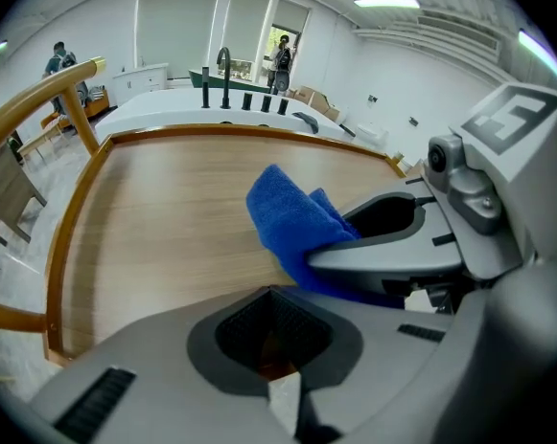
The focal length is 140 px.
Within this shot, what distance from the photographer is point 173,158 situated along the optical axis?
0.147 meters

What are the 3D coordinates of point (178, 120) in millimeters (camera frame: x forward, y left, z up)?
(492, 454, 471)

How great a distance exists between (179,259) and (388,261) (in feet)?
0.467

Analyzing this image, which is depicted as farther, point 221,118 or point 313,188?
point 221,118

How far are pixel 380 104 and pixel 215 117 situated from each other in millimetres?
3638

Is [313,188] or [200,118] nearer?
[313,188]

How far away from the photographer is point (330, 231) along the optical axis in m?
0.099

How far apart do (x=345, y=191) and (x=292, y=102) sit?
1.232 m

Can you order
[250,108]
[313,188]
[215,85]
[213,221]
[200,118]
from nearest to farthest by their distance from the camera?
[213,221] < [313,188] < [200,118] < [250,108] < [215,85]

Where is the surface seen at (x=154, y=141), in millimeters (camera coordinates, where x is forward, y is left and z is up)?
(152, 179, 118)

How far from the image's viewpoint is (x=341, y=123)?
10.431ft

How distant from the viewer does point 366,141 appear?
2.346 metres

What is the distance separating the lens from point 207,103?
513mm

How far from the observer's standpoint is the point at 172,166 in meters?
0.141

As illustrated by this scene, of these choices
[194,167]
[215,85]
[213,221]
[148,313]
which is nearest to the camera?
[148,313]

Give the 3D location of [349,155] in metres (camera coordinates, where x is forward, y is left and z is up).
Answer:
(0.279, -0.154, 0.141)

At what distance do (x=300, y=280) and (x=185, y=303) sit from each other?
9.0 centimetres

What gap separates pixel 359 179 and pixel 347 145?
0.101 m

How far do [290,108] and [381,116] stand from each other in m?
2.996

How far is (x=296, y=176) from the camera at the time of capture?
0.191 m

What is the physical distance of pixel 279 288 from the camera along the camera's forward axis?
10.4cm

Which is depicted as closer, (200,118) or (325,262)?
(325,262)

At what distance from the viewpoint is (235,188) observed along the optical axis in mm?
151
